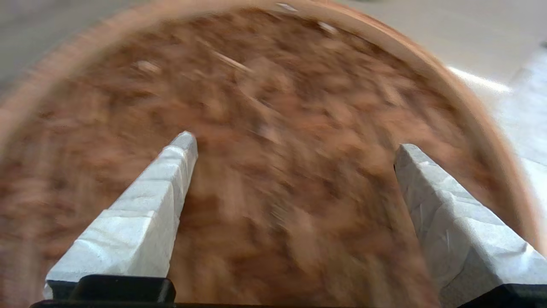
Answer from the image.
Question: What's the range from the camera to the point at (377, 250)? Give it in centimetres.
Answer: approximately 12.1 centimetres

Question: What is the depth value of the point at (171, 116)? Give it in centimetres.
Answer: approximately 14.3 centimetres

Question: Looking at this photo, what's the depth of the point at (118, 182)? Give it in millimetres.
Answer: approximately 127 millimetres

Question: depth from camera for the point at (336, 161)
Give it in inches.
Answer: approximately 5.4 inches

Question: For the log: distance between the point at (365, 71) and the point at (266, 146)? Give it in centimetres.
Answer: approximately 8.2 centimetres

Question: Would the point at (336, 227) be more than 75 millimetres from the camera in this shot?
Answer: yes

